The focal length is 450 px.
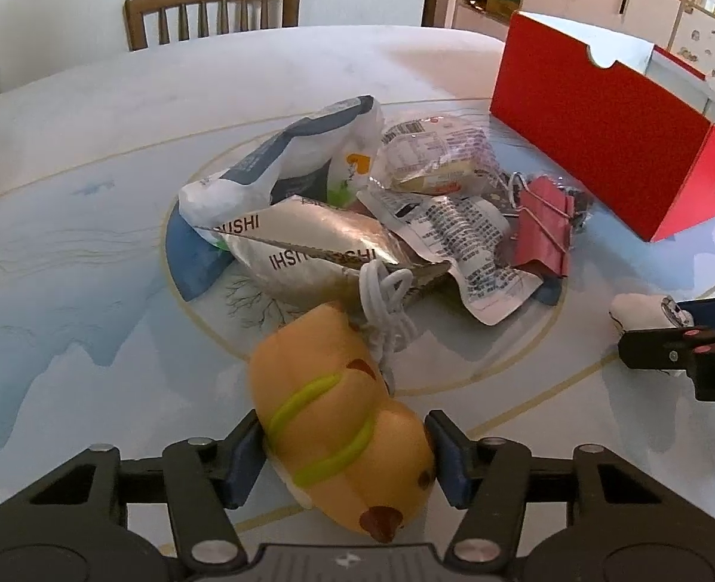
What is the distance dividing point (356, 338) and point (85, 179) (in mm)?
234

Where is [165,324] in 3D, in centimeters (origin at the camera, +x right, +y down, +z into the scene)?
(-8.5, 1.4, 18.6)

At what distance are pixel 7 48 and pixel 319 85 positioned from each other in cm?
64.6

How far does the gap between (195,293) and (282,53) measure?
32.2cm

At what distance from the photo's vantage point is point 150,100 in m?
0.33

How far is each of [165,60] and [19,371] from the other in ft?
1.20

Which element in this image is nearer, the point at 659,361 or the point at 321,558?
the point at 321,558

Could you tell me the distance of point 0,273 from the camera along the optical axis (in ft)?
0.65

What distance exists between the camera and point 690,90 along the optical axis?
0.36 metres

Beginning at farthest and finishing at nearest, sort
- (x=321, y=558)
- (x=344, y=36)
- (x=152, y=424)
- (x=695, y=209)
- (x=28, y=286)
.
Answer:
(x=344, y=36)
(x=695, y=209)
(x=28, y=286)
(x=152, y=424)
(x=321, y=558)

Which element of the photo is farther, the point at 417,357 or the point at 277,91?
the point at 277,91

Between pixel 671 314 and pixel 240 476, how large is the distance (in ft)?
0.65

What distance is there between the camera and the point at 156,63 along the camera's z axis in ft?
1.28

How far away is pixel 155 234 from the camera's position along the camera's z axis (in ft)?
0.71

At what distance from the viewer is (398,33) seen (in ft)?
1.60

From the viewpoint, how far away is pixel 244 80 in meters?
0.36

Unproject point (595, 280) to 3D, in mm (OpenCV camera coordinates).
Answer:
(133, -7, 227)

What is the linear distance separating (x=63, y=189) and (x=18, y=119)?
195 millimetres

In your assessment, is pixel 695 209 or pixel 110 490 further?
pixel 695 209

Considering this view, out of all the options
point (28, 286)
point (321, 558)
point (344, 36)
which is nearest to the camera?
point (321, 558)

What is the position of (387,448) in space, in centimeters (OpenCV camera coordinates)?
(0.8, 3.9, 10.7)

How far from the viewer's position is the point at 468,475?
94mm

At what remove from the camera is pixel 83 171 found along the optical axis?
0.26 m
